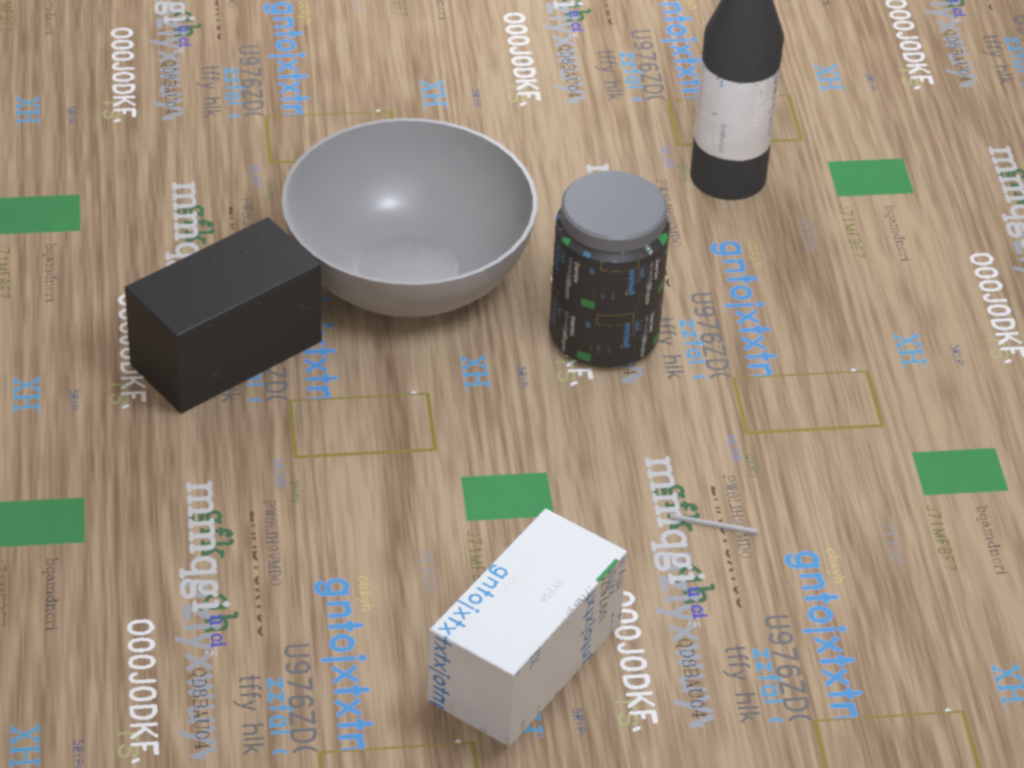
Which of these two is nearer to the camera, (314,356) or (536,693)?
(536,693)

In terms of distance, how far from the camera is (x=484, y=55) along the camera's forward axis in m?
2.447

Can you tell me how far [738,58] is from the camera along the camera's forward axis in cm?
223.3

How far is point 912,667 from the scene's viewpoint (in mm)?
1993

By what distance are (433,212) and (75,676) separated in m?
0.510

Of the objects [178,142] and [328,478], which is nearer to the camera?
[328,478]

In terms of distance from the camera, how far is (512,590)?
193.3 cm

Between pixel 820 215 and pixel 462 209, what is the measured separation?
278 millimetres

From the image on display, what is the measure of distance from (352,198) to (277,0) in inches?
11.28

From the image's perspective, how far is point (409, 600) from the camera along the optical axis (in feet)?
6.624

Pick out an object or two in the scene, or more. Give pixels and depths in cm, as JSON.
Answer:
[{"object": "bowl", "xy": [410, 214], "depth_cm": 228.8}]

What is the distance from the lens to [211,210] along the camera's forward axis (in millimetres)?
2297

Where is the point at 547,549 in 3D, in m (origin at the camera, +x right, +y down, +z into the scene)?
(0.023, 0.108, 1.960)

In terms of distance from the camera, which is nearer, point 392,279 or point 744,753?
point 744,753

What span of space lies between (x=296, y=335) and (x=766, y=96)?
1.321 feet

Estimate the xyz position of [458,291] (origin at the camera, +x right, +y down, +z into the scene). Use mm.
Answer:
(-38, -66, 2155)

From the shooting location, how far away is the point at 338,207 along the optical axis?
7.446 ft

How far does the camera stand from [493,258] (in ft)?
7.367
